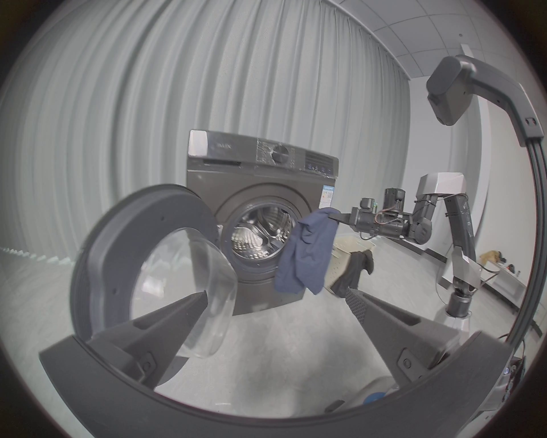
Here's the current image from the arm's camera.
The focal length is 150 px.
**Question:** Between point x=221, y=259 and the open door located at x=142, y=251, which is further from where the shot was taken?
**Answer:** point x=221, y=259

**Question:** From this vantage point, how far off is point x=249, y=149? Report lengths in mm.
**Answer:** 447mm

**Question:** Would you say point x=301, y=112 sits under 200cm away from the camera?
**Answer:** yes

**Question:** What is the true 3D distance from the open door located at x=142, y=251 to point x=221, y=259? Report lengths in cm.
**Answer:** 21.4cm

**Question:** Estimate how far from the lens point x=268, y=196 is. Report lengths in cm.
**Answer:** 54.5cm

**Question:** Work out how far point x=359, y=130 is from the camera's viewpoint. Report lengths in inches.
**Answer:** 48.9in

